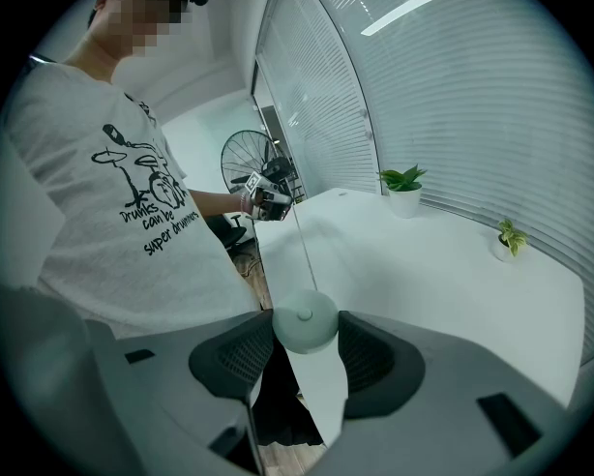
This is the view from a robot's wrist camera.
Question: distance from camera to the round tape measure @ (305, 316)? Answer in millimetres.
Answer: Somewhere near 100 mm.

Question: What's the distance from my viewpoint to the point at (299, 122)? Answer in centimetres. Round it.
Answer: Close to 103 cm.

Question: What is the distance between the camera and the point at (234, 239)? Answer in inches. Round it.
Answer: I'd say 83 in.

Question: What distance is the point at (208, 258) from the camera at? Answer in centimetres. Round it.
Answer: I'd estimate 22 cm.

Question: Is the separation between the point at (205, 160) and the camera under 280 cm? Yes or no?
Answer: Yes.

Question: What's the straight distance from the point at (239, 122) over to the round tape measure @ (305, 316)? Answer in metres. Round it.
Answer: That's roughly 2.80 m.

